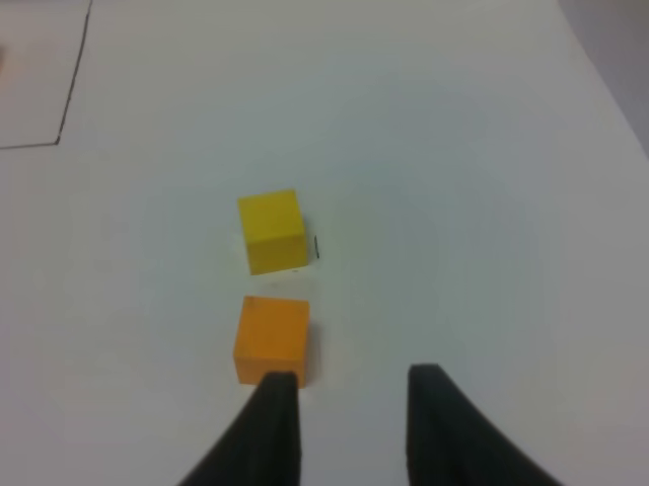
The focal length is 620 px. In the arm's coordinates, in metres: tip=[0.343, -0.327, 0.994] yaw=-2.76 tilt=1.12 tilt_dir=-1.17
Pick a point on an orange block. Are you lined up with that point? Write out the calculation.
Orange block: pixel (271, 340)
Where the gripper would land if it went straight down: below the picture
Gap right in the picture ≈ -0.034 m
Gap up in the picture ≈ 0.140 m
Picture right, in the arm's axes = (cos(yaw), sin(yaw)) = (cos(-2.76), sin(-2.76)) = (-0.928, -0.372)
Picture up, in the arm's axes = (-sin(yaw), cos(yaw)) = (0.372, -0.928)
Move = gap right × picture right + gap up × picture up = -0.034 × (-0.928, -0.372) + 0.140 × (0.372, -0.928) = (0.084, -0.117) m
New position = tip + move = (0.343, -0.327) + (0.084, -0.117) = (0.427, -0.444) m
Length of the move = √(0.084² + (-0.117)²) = 0.144 m
Lined up (within 0.02 m)? 0.144 ≥ 0.02, so no
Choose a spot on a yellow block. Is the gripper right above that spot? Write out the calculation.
Yellow block: pixel (271, 230)
Where the gripper would land if it went straight down: below the picture
Gap right in the picture ≈ -0.037 m
Gap up in the picture ≈ 0.221 m
Picture right, in the arm's axes = (cos(yaw), sin(yaw)) = (cos(-2.76), sin(-2.76)) = (-0.928, -0.372)
Picture up, in the arm's axes = (-sin(yaw), cos(yaw)) = (0.372, -0.928)
Move = gap right × picture right + gap up × picture up = -0.037 × (-0.928, -0.372) + 0.221 × (0.372, -0.928) = (0.117, -0.191) m
New position = tip + move = (0.343, -0.327) + (0.117, -0.191) = (0.460, -0.518) m
Length of the move = √(0.117² + (-0.191)²) = 0.224 m
Lined up (within 0.02 m)? 0.224 ≥ 0.02, so no
